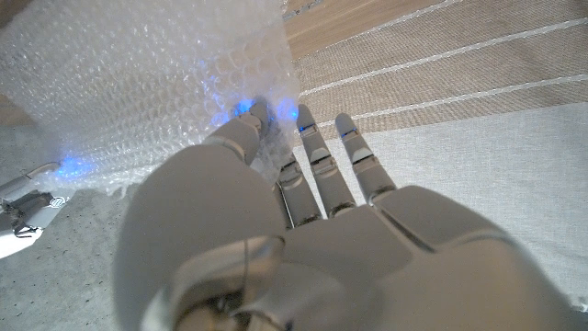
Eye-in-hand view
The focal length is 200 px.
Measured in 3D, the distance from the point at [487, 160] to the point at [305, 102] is 55.1 cm.
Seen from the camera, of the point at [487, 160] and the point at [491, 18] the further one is the point at [487, 160].
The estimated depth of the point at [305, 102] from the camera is 70.8 cm.
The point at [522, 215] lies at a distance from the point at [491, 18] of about 49.1 cm.
